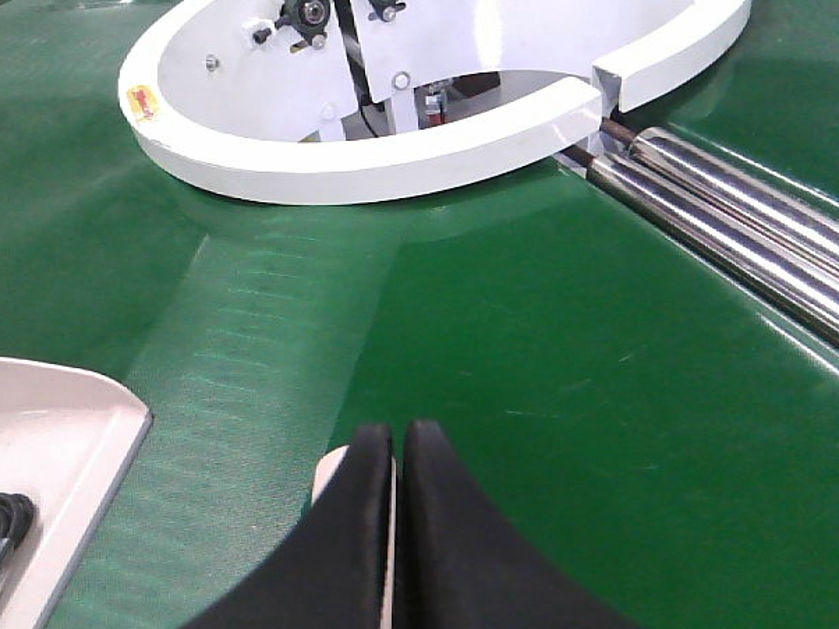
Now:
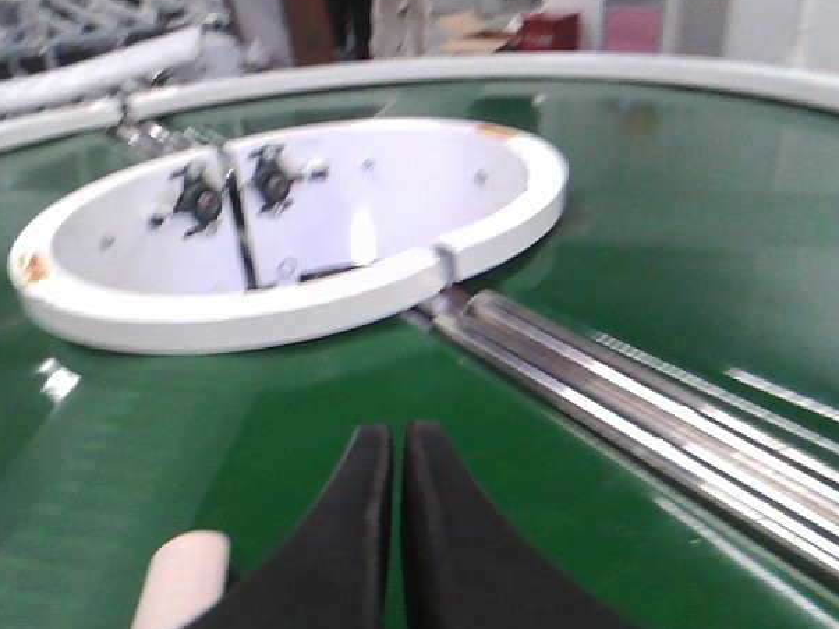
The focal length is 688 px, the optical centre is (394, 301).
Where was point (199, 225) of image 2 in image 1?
[305, 40]
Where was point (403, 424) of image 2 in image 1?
[563, 298]
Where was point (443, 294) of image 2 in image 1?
[602, 130]
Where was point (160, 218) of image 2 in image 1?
[263, 34]
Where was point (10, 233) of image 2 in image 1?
[115, 55]
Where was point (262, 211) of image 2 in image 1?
[373, 17]
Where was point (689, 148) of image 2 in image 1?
out of view
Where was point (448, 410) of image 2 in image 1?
[616, 282]
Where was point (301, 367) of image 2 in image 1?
[441, 224]
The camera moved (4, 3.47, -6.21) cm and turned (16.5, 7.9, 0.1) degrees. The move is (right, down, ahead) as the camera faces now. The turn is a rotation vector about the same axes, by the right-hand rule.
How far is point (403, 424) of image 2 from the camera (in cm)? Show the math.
Same point in image 1: (563, 298)
Lens distortion: small
Without the rotation = (563, 298) rotated by (-16.5, -7.9, -0.1) degrees = (469, 499)
Parallax in y = 499 - 424 = 75 px
Pixels from centre = 499 - 301 = 198 px
Depth = (focal length * move down - pixels from centre * move ahead) / parallax = (688 * 3.47 - 198 * (-6.21)) / 75 = (2387.36 - (-1229.58)) / 75 = 3616.94 / 75 = 48.2 cm
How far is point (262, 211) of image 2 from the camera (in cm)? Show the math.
Same point in image 1: (373, 17)
Lens distortion: small
Without the rotation = (373, 17) rotated by (-16.5, -7.9, -0.1) degrees = (281, 228)
Parallax in x = 281 - 262 = 19 px
Pixels from centre = 281 - 394 = -113 px
Depth = (focal length * move right - pixels from centre * move ahead) / parallax = (688 * 4 - (-113) * (-6.21)) / 19 = (2752 - 701.73) / 19 = 2050.27 / 19 = 107.9 cm
